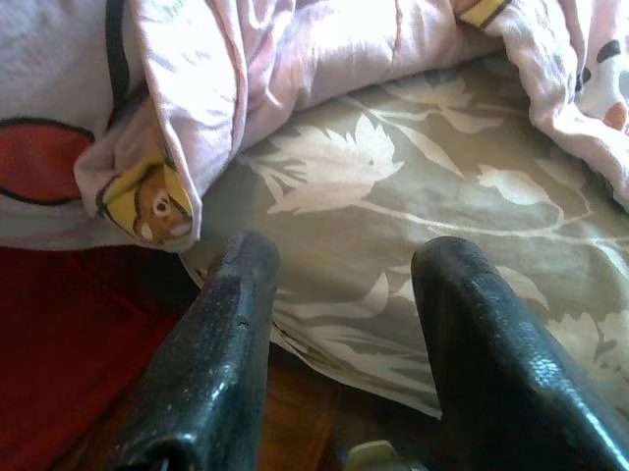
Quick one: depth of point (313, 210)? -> 0.242 m, roughly.
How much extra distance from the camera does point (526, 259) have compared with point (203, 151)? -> by 0.052 m
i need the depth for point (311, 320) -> Close to 0.296 m.
